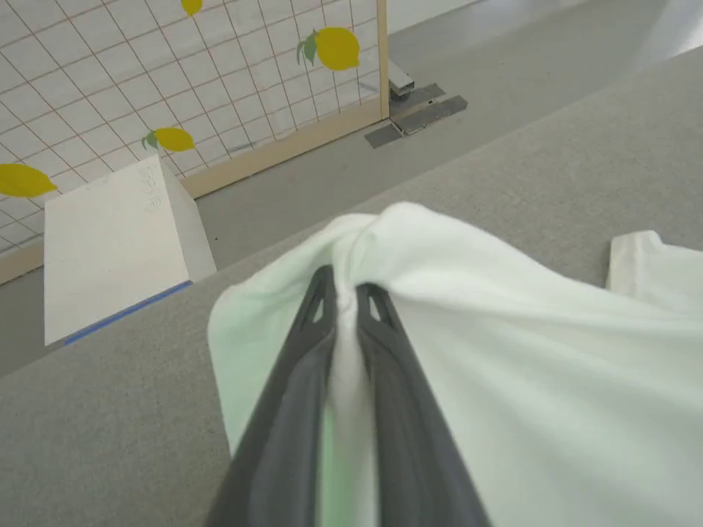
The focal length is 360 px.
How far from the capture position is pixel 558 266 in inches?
8.65

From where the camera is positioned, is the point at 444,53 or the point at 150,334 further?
the point at 444,53

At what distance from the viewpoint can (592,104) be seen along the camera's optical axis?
0.30 metres

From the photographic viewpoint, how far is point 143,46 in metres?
0.48

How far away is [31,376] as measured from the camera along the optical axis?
230 mm

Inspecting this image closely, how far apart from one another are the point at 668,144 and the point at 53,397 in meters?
0.46

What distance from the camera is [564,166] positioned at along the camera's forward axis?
26.4 centimetres

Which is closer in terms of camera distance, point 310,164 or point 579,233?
point 579,233

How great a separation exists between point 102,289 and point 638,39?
1271 mm

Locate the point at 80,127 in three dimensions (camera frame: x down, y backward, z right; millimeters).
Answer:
(-215, -530, -428)

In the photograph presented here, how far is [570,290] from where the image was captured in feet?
0.62

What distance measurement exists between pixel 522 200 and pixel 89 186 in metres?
0.69

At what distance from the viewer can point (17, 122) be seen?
1.583ft

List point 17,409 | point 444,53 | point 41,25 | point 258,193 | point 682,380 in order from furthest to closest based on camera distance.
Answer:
point 444,53 → point 258,193 → point 41,25 → point 17,409 → point 682,380

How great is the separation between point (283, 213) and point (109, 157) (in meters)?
0.32

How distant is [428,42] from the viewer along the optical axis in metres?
0.92

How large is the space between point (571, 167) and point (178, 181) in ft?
2.15

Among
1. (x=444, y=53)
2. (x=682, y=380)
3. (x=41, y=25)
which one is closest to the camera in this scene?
(x=682, y=380)

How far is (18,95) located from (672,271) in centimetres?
73.6

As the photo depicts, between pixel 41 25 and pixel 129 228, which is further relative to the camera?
pixel 129 228

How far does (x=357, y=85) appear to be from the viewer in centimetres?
70.3

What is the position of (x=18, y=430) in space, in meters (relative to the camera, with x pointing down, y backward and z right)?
(0.105, -0.208, -0.206)

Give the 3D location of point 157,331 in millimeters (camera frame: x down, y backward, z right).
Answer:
(45, -233, -129)
